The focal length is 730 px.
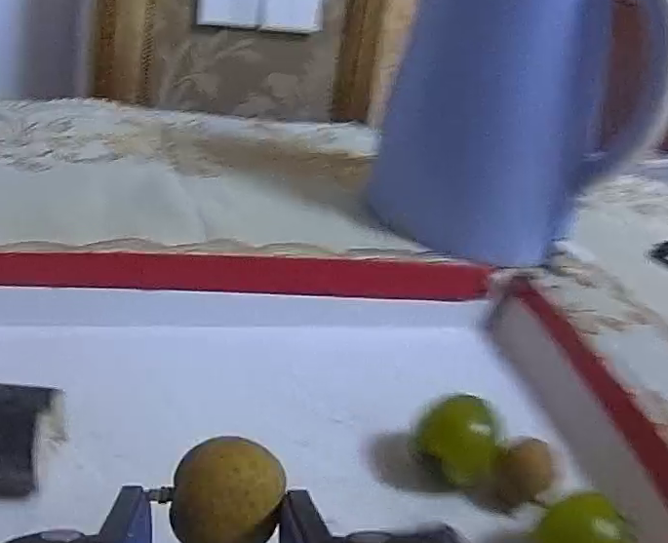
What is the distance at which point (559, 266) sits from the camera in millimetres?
503

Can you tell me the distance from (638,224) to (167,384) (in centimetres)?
51.4

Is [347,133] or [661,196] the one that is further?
[661,196]

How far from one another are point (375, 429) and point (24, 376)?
0.14 m

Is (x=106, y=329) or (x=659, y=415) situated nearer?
(x=106, y=329)

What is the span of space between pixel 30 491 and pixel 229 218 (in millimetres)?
263

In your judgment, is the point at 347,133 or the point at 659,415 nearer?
the point at 659,415

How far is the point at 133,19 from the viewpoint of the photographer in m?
0.82

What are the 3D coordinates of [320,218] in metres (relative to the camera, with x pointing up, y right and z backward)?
(0.035, -0.009, -0.486)

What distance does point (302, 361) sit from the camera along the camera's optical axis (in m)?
0.32

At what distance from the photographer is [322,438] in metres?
0.28

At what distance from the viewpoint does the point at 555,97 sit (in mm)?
439

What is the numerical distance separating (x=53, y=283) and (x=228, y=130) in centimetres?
36.4

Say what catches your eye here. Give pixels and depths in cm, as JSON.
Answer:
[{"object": "yellow-brown round fruit", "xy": [228, 501], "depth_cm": 13.5}, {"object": "red tray", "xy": [141, 275], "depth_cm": 31.1}]

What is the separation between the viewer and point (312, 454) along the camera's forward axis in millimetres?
268

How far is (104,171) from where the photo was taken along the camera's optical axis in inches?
19.14

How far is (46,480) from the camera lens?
0.731 feet

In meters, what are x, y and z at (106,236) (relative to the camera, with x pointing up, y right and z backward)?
(0.021, -0.128, -0.398)
